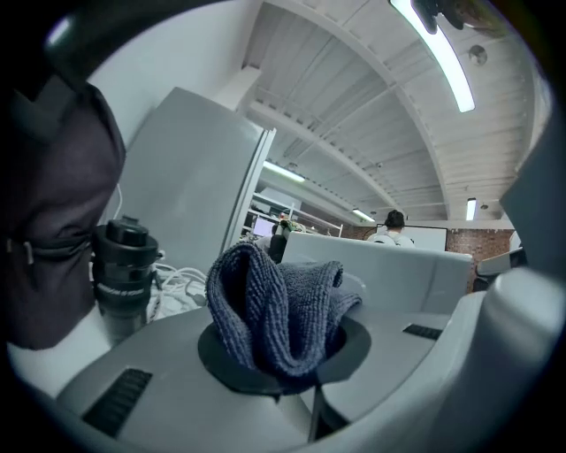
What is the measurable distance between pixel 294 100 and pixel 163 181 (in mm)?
2113

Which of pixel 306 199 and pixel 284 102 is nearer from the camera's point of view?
pixel 284 102

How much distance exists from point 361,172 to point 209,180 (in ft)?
10.219

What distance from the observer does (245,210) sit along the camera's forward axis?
22.07 inches

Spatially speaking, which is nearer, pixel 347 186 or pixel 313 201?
pixel 347 186

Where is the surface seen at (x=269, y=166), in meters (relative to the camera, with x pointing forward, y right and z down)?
(2.850, -0.271, -1.294)

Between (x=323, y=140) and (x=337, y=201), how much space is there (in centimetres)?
265.1

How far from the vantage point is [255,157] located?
0.575 m

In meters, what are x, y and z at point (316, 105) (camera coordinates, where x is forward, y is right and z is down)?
(1.534, 0.506, -1.731)

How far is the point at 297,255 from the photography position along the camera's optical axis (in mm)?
260

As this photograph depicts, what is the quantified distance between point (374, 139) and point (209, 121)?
246.6 cm

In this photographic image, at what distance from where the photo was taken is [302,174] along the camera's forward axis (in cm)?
376.5

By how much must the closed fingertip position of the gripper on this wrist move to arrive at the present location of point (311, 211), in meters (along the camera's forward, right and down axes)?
(4.600, 1.082, -0.535)

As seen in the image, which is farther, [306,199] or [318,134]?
[306,199]

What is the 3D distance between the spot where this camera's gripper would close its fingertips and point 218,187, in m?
0.522

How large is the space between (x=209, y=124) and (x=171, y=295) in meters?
0.631

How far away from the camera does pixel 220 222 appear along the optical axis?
1.724 feet

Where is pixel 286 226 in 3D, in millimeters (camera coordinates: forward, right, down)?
(1770, 63, 34)

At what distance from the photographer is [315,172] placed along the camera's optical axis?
11.395 ft

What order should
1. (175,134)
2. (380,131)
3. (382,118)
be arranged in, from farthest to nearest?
1. (380,131)
2. (382,118)
3. (175,134)

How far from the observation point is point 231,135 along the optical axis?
50.8cm

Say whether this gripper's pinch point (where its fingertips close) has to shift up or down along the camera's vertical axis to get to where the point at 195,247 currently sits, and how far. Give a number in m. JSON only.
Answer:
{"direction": "down", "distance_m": 0.039}

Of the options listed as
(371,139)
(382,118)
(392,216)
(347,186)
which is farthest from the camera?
(347,186)

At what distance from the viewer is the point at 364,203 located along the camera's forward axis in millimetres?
4193

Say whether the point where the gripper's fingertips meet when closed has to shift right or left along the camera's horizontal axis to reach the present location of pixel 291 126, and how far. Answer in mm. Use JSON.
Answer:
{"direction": "right", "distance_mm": 159}

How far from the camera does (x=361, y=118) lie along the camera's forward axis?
147.1 centimetres

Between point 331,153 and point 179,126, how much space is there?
8.179 feet
